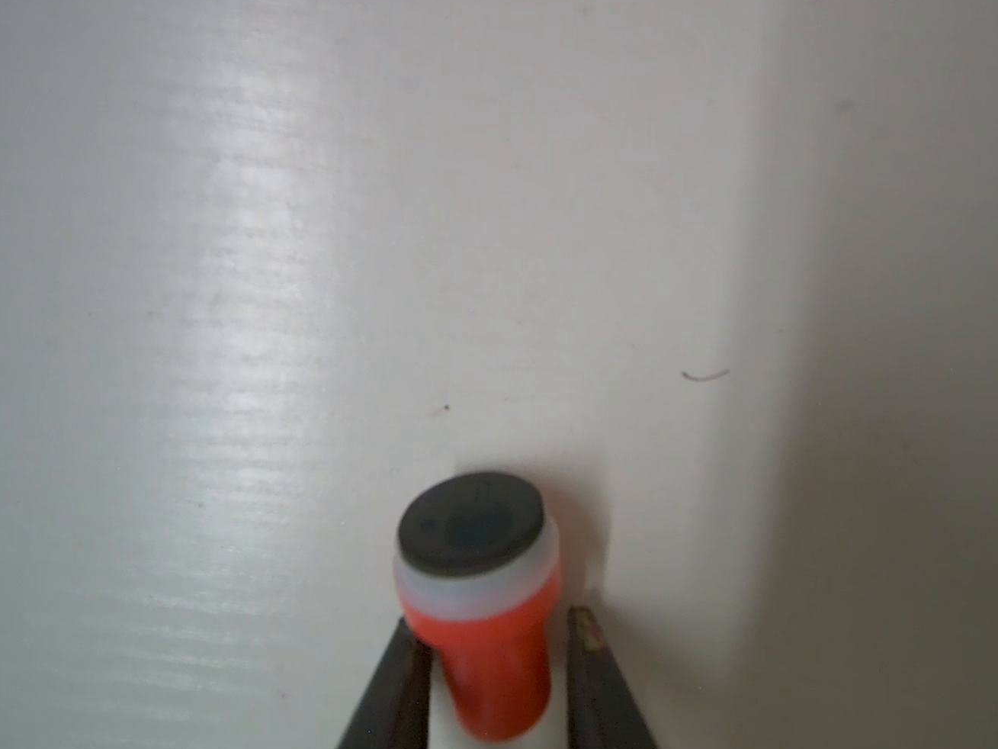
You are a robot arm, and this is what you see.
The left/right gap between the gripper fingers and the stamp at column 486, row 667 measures 0.1 inches left.
